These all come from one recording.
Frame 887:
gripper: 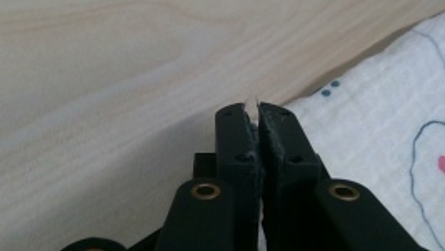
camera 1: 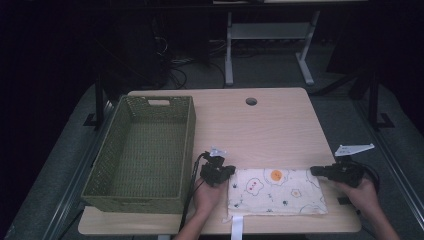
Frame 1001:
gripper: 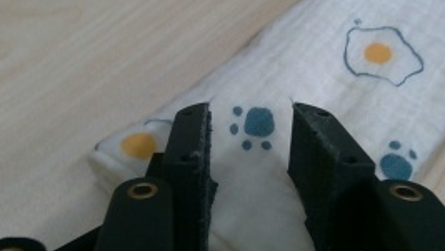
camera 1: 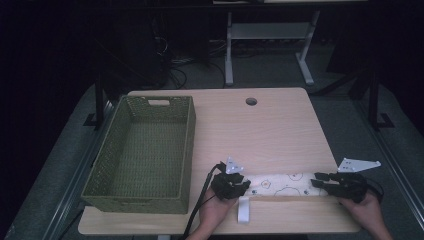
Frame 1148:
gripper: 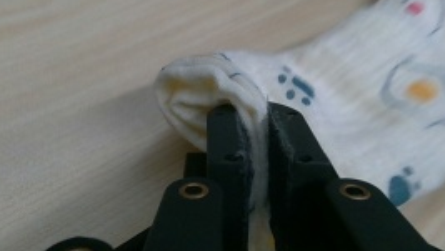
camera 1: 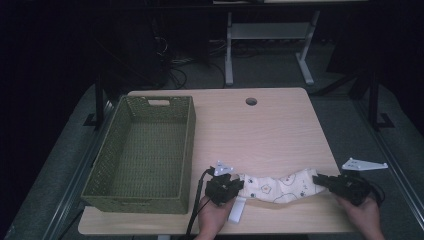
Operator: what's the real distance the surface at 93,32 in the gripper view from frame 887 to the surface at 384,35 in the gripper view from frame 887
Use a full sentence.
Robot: From the surface at 93,32 in the gripper view from frame 887 to the surface at 384,35 in the gripper view from frame 887 it is 0.13 m.
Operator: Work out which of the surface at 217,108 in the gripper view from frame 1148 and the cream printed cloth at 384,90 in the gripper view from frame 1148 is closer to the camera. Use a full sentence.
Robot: Of the two, the surface at 217,108 in the gripper view from frame 1148 and the cream printed cloth at 384,90 in the gripper view from frame 1148, the one nearest the camera is the surface at 217,108 in the gripper view from frame 1148.
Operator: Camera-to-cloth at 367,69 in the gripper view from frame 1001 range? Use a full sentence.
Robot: The cloth at 367,69 in the gripper view from frame 1001 is at a depth of 0.13 m.
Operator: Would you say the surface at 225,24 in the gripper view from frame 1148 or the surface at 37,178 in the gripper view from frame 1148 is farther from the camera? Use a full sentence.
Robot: Of the pair the surface at 225,24 in the gripper view from frame 1148 and the surface at 37,178 in the gripper view from frame 1148, the one farther out is the surface at 225,24 in the gripper view from frame 1148.
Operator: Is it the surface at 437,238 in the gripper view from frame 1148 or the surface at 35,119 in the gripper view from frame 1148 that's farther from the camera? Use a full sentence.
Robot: Of the surface at 437,238 in the gripper view from frame 1148 and the surface at 35,119 in the gripper view from frame 1148, the one sitting further away is the surface at 437,238 in the gripper view from frame 1148.
